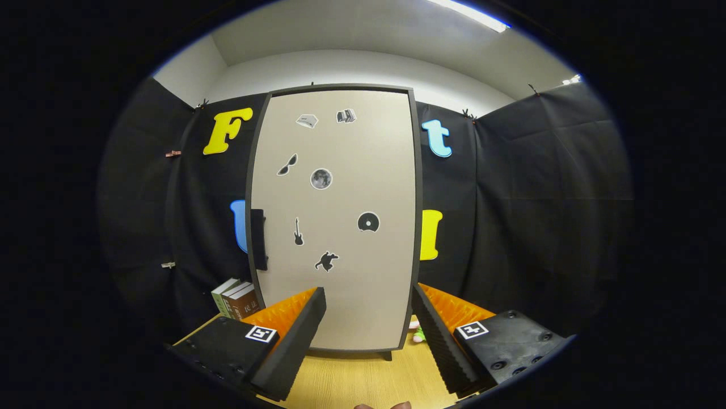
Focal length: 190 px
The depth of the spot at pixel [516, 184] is 71.2 centimeters.
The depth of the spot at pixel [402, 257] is 36.5 centimeters.
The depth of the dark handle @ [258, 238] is 33.8 centimeters.
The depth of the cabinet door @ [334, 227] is 35.6 centimeters.
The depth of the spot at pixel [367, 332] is 36.8 centimeters.
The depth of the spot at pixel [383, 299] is 36.6 centimeters.
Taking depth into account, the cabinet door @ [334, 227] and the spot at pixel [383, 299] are 21.0 centimeters apart.
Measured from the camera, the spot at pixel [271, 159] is 34.7 centimeters away.
